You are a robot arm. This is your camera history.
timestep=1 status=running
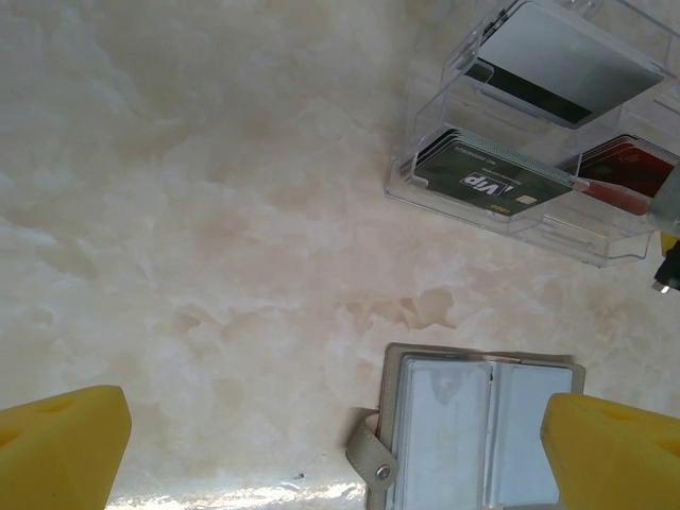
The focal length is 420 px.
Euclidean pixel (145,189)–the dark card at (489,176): 7.7 in
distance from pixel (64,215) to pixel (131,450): 4.8 in
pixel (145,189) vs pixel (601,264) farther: Pixel (601,264)
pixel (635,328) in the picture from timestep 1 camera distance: 13.2 in
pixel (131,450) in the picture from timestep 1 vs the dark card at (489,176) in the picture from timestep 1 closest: Pixel (131,450) in the picture from timestep 1
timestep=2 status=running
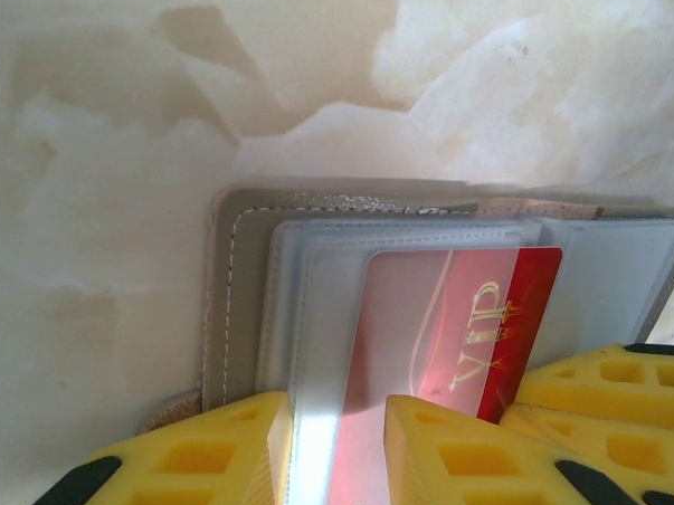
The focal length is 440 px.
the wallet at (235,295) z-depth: 3.1 in
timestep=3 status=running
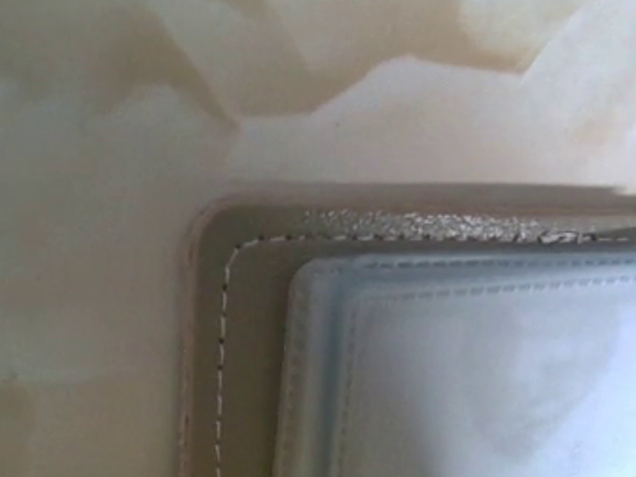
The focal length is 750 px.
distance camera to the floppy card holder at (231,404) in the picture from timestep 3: 3.2 in
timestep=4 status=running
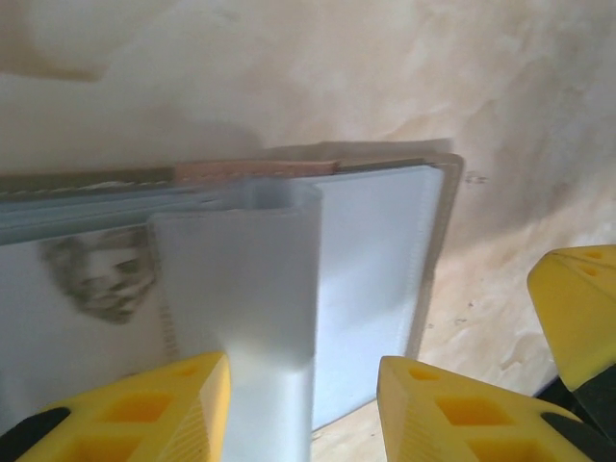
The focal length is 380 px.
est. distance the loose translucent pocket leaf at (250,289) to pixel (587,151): 8.2 in
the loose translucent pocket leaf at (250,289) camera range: 3.4 in
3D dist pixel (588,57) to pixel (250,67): 6.5 in
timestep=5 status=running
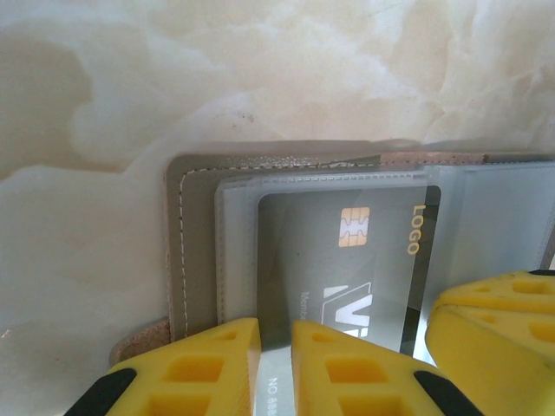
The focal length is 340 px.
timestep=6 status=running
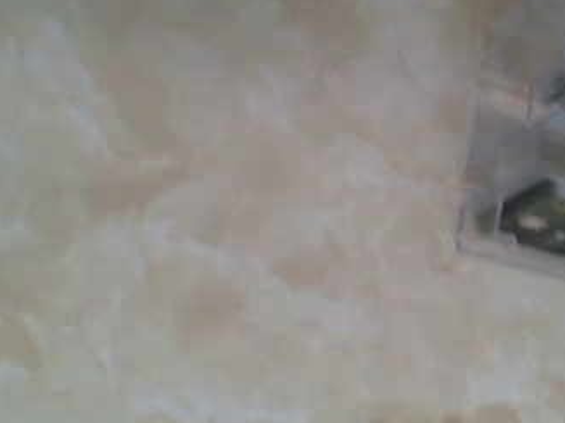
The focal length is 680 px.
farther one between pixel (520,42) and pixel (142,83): Pixel (520,42)
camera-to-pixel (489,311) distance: 12.6 in
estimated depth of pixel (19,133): 10.7 in
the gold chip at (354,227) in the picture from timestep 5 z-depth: 3.7 in
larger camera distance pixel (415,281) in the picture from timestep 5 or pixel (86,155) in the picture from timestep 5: Pixel (415,281) in the picture from timestep 5
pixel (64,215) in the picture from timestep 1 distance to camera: 8.1 in
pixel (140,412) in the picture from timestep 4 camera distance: 2.8 in
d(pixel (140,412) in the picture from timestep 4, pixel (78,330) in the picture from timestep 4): 0.8 in
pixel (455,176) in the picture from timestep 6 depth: 12.7 in
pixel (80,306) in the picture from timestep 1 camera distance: 8.2 in
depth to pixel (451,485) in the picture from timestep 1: 10.3 in
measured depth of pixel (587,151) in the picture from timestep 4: 7.9 in
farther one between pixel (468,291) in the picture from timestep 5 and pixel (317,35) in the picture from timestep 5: Pixel (468,291) in the picture from timestep 5
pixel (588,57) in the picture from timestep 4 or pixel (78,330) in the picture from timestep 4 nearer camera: Pixel (78,330) in the picture from timestep 4
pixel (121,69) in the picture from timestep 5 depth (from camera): 2.7 in
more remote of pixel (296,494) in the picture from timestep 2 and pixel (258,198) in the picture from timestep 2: Pixel (296,494) in the picture from timestep 2
